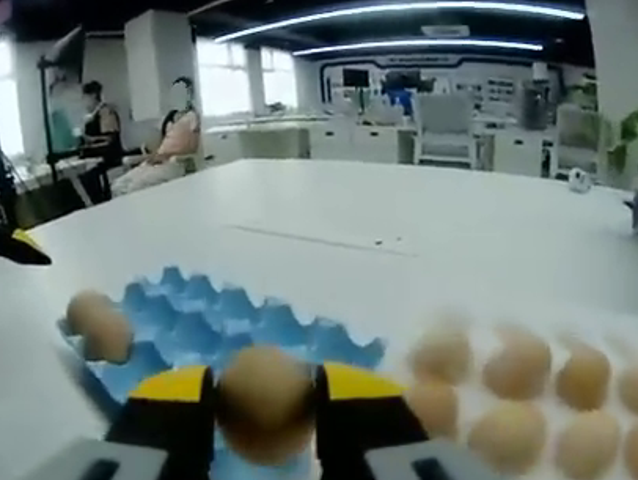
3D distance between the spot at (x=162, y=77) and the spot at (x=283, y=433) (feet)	14.3
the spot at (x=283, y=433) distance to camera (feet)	0.3
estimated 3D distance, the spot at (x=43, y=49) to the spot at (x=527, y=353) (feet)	16.7
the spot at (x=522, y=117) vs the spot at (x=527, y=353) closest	spot at (x=527, y=353)
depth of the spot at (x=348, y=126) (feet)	8.2
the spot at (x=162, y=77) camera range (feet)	11.2
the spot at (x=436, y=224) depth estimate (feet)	1.6
